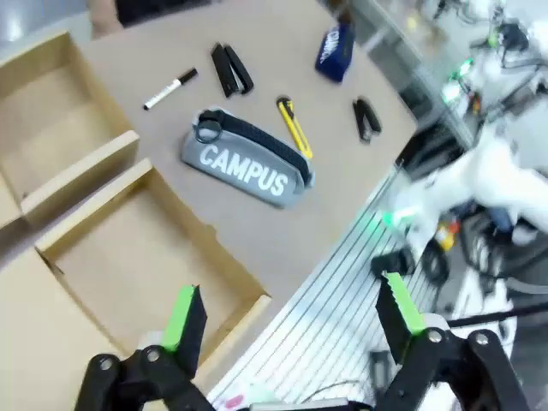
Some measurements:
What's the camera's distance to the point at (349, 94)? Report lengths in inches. 31 in
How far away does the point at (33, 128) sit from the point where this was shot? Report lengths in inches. 15 in
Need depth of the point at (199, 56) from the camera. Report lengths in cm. 57 cm
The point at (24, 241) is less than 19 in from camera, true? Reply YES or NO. YES
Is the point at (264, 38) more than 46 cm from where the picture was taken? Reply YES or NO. YES
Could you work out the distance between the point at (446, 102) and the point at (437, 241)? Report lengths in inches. 38 in
